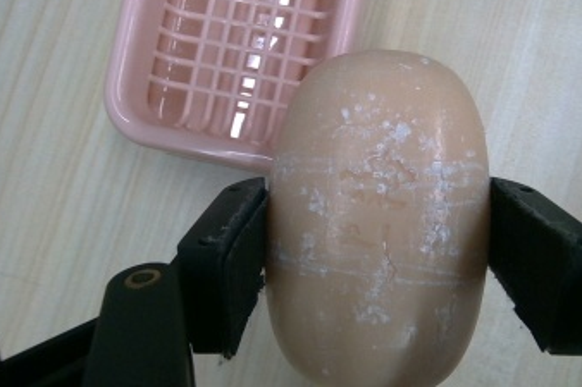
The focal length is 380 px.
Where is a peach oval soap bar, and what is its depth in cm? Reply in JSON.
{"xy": [379, 183], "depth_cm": 7.8}
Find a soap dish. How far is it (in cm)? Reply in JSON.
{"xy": [224, 38], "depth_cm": 15.4}
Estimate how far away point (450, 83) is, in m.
0.09
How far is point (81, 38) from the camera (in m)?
0.17
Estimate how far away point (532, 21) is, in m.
0.16
